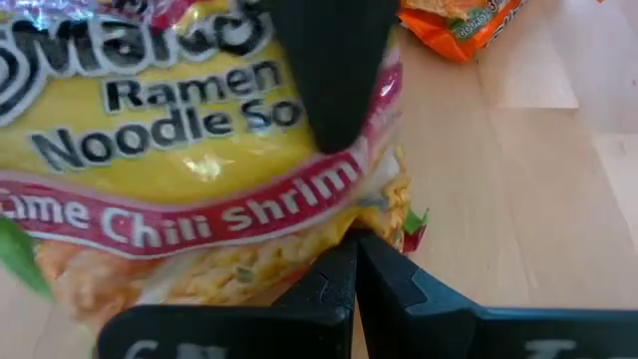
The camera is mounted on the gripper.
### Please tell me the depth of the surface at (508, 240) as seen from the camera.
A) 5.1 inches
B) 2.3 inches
A) 5.1 inches

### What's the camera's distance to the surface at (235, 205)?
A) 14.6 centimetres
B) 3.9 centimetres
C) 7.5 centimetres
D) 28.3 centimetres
C) 7.5 centimetres

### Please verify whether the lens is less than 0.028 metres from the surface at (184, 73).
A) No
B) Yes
A) No

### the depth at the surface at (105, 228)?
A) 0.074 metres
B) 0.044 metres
A) 0.074 metres

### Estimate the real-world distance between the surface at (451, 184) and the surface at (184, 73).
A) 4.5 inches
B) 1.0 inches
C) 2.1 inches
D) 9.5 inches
A) 4.5 inches

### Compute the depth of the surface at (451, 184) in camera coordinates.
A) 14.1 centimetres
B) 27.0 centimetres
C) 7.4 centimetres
A) 14.1 centimetres

